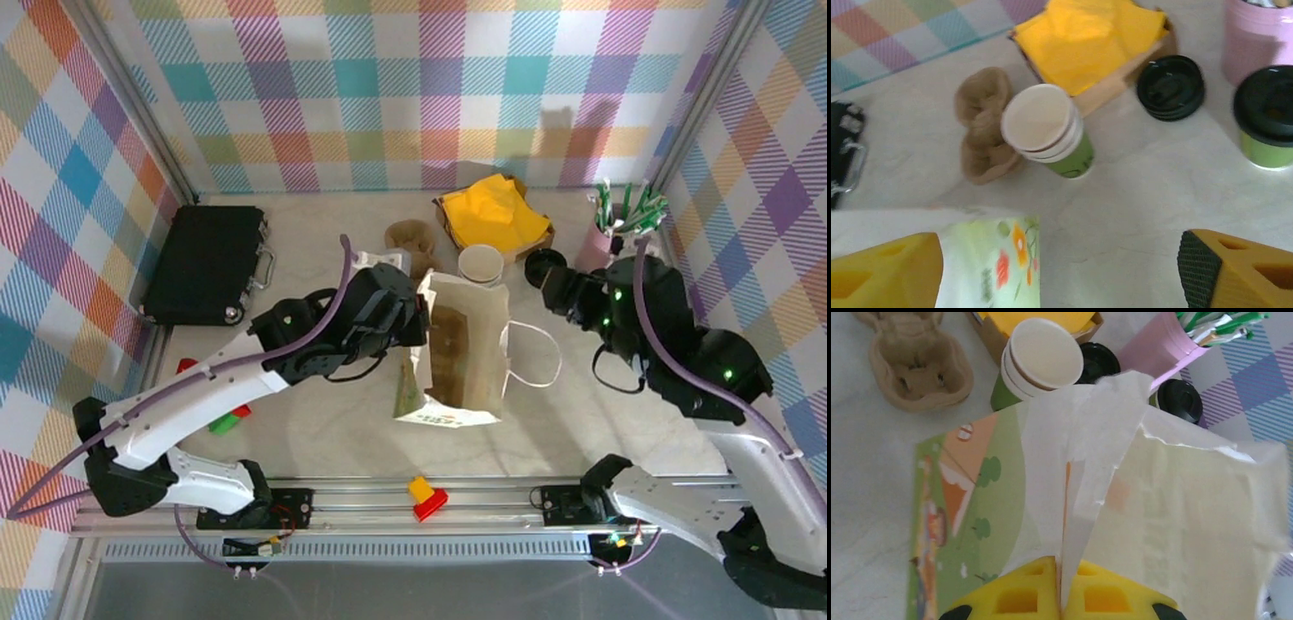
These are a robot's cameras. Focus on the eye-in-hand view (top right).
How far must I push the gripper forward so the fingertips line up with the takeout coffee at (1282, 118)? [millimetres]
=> roughly 212 millimetres
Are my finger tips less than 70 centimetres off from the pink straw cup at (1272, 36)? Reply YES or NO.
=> YES
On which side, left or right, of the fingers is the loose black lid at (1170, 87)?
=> right
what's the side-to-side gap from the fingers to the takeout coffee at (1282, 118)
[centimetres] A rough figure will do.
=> 21 centimetres right
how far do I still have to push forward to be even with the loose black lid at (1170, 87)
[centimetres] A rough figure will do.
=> roughly 38 centimetres
